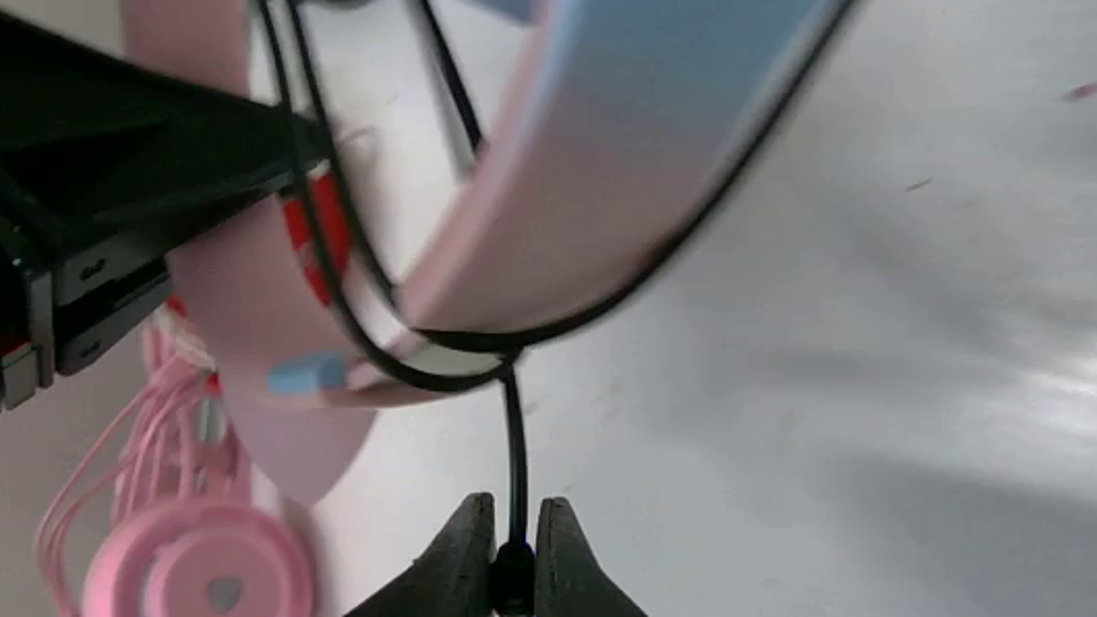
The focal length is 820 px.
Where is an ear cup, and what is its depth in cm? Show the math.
Pixel: (193, 572)
Endpoints: (89, 569), (314, 584)
Size in pixels = sqrt((314 - 89)^2 + (584 - 569)^2) = 225 px
Physical size: about 10.2 cm
Distance from the camera = focal length * physical size / size in pixels = 820 * 10.2 / 225 = 37.2 cm
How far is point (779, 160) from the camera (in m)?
0.230
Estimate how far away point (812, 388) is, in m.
0.225
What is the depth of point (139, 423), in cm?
44.8
